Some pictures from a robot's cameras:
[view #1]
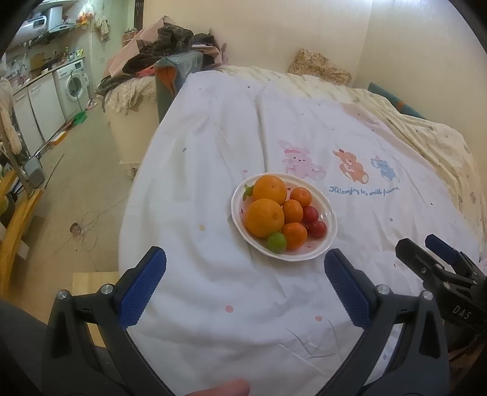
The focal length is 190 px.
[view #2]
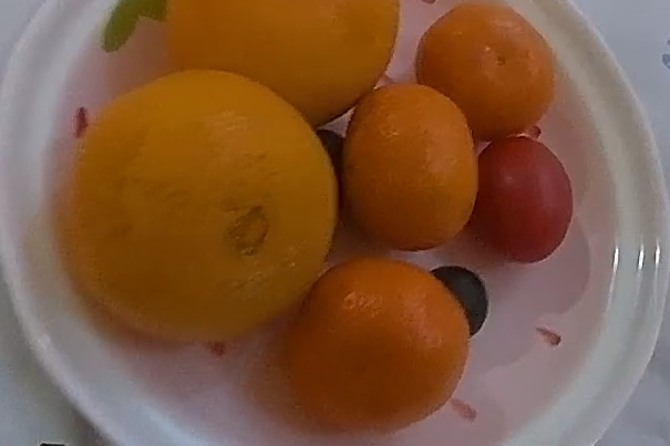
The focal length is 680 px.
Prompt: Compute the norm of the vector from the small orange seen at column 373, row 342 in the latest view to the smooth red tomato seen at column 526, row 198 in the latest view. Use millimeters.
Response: I get 67 mm.

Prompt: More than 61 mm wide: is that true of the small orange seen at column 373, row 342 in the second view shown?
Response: no

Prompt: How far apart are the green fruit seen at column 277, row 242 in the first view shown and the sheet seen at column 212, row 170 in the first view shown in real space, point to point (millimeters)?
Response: Straight line: 195 mm.

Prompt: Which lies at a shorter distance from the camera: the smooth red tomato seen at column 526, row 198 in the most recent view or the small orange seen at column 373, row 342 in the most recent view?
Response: The closer one is the small orange.

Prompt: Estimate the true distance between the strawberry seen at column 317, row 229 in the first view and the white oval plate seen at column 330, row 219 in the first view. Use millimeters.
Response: 46 mm

